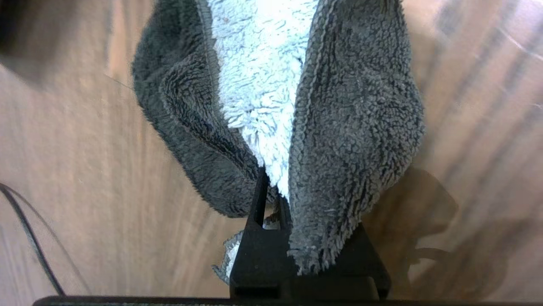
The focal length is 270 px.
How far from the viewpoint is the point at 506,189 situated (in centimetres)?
10.8

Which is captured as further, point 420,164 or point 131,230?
point 131,230

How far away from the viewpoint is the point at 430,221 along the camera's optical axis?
12.5cm

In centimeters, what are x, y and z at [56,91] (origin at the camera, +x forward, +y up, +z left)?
(22.0, 5.2, 17.8)

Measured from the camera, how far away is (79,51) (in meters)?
0.192

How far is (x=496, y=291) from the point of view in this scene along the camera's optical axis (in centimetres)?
12.2

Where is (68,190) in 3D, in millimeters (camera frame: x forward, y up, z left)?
(258, -34, 196)

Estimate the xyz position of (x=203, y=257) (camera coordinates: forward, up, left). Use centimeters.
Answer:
(20.0, -7.6, 5.1)

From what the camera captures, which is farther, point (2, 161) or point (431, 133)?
point (2, 161)

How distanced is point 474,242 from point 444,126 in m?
0.055

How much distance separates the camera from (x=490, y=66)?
9.7 cm

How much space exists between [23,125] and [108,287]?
0.602ft

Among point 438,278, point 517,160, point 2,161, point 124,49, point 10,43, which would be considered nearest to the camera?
point 517,160

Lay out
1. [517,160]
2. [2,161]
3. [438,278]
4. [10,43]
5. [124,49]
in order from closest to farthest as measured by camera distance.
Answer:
[517,160]
[438,278]
[124,49]
[10,43]
[2,161]

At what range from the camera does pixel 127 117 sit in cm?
19.0

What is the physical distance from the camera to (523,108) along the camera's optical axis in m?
0.097

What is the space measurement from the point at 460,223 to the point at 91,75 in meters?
0.242

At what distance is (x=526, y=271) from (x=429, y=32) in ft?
0.351

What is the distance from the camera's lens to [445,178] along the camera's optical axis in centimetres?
11.7

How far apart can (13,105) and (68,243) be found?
15.0 cm

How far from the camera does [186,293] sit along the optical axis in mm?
224

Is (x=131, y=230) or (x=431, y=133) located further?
(x=131, y=230)
